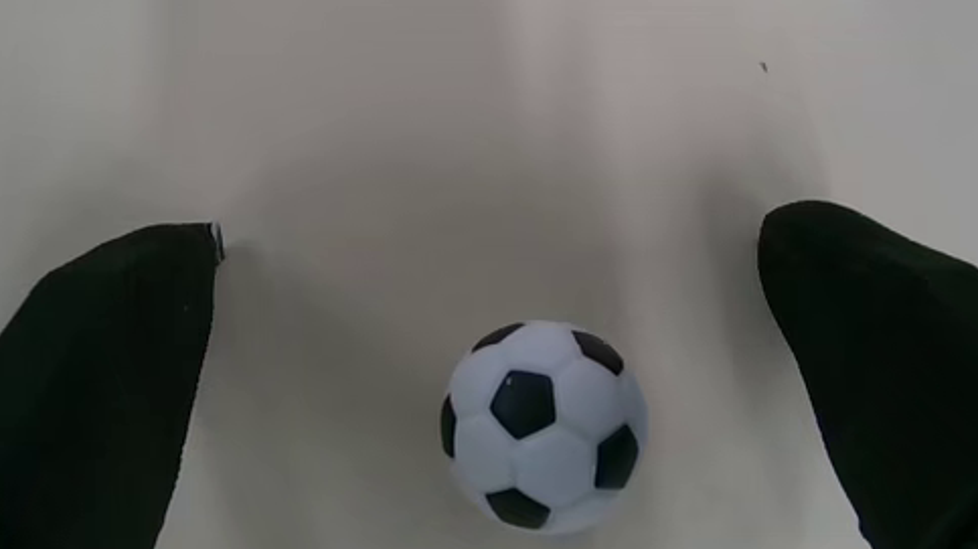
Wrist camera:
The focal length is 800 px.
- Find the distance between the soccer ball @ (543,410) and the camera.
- 8.5 centimeters
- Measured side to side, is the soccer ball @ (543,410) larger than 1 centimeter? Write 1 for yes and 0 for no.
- 1
